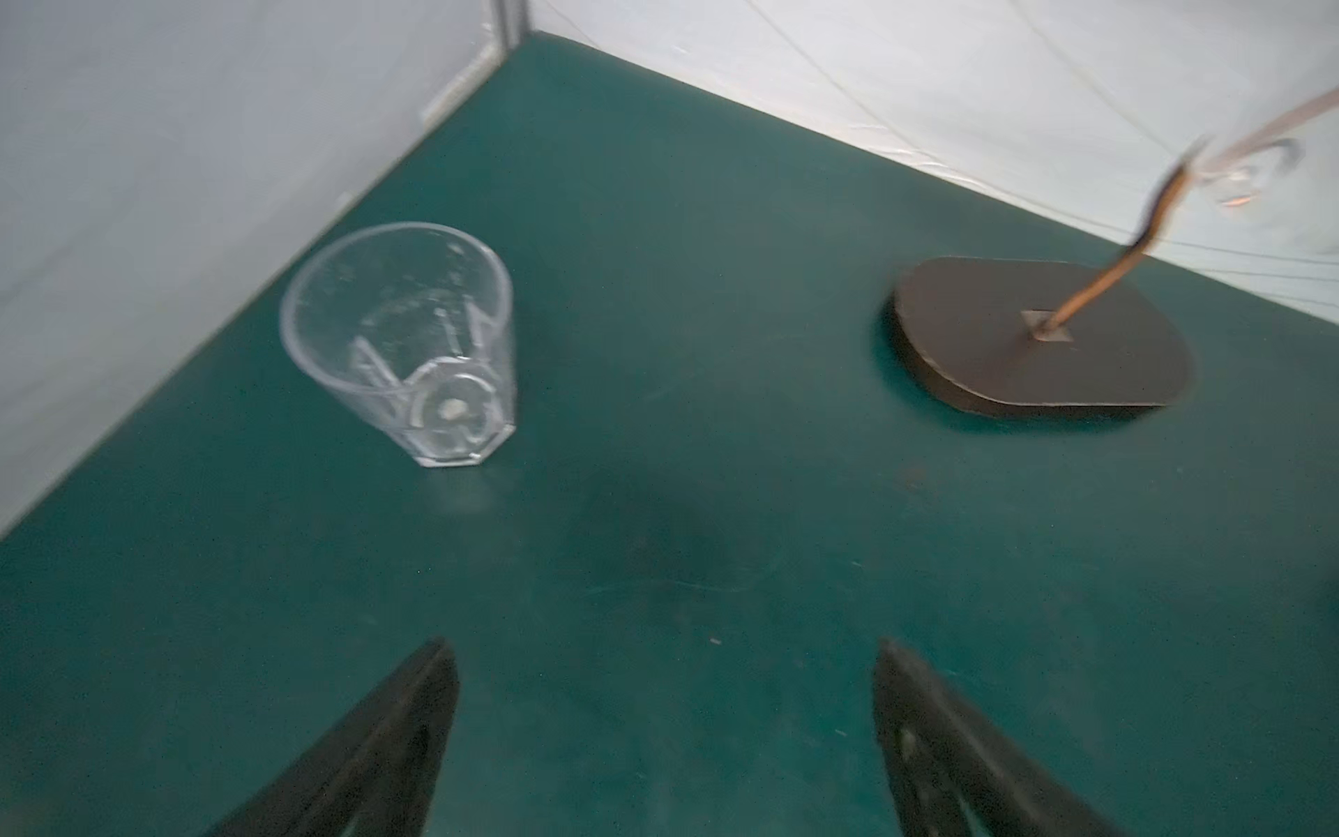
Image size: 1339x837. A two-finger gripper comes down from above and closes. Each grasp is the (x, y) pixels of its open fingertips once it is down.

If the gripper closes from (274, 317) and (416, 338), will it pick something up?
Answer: Yes

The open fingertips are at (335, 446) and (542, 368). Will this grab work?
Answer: Yes

